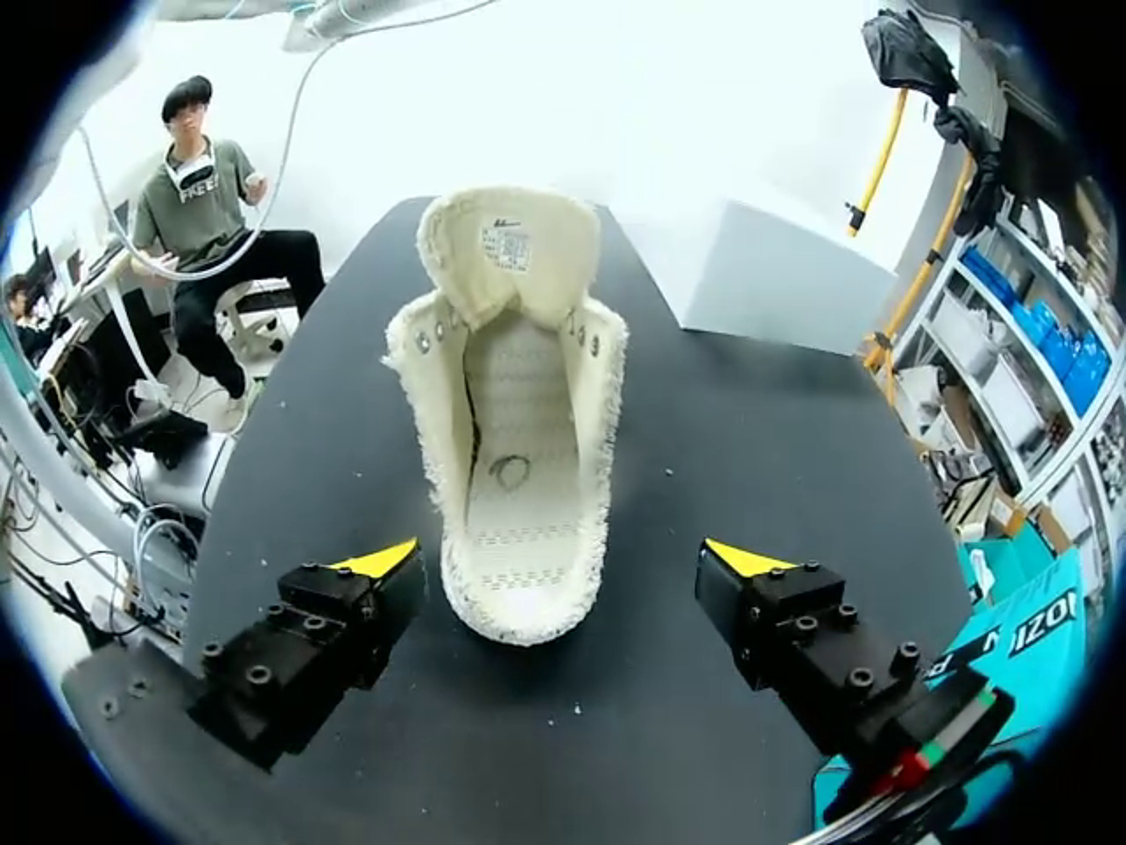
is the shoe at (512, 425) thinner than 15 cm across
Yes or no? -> yes
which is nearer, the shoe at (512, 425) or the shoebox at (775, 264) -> the shoe
